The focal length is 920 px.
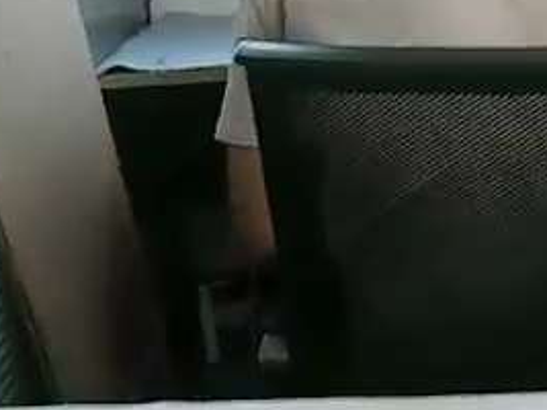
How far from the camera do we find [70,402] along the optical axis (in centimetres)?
116.7

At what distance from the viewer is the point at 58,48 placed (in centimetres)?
131.7

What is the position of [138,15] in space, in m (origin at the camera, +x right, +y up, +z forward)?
(-0.272, 0.379, 1.897)

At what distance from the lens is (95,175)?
137.9 cm

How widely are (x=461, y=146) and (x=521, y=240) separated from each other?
11.5 cm

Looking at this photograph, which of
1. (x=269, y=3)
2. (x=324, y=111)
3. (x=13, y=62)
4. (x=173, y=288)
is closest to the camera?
(x=324, y=111)

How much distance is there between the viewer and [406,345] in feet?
2.611

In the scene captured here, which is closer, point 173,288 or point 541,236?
point 541,236

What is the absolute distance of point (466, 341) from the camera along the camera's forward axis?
0.785m

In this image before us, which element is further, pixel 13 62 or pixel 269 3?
pixel 13 62

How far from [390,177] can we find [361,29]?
0.451 feet

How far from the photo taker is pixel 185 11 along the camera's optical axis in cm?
205.4

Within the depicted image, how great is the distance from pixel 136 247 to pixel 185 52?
0.395 m

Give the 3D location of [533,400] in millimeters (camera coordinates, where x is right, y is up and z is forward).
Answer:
(147, -110, 516)

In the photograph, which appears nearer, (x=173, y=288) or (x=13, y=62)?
(x=13, y=62)

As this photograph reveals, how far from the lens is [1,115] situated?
3.698ft

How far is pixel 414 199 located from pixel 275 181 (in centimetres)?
10.6

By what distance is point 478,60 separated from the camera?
57.5 centimetres

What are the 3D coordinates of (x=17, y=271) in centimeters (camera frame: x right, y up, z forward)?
(-30.8, -8.0, 110.7)

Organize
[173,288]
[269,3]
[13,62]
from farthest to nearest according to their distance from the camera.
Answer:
[173,288], [13,62], [269,3]

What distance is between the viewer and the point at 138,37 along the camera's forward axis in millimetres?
1826

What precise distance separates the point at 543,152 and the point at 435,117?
91mm

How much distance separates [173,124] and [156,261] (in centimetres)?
24.8
